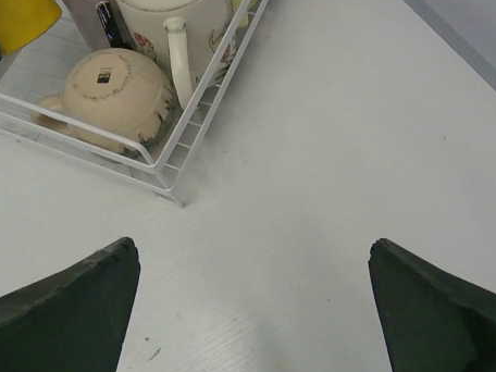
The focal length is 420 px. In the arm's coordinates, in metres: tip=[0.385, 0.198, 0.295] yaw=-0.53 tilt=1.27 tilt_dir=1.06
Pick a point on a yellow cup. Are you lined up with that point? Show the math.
Yellow cup: pixel (13, 3)
Spot straight below the gripper: (271, 325)
Gap right in the picture: about -0.215 m
Gap up in the picture: about 0.247 m
Picture right, in the arm's axes = (cos(yaw), sin(yaw)) = (cos(-0.53), sin(-0.53)) = (0.863, -0.506)
Picture up, in the arm's axes = (-sin(yaw), cos(yaw)) = (0.506, 0.863)
Move = gap right * picture right + gap up * picture up = -0.215 * (0.863, -0.506) + 0.247 * (0.506, 0.863) = (-0.061, 0.322) m
New position = tip + move = (0.385, 0.198) + (-0.061, 0.322) = (0.324, 0.520) m
Distance to move = sqrt((-0.061)^2 + 0.322^2) = 0.328 m
Lined up (within 0.02 m)? 0.328 >= 0.02, so no
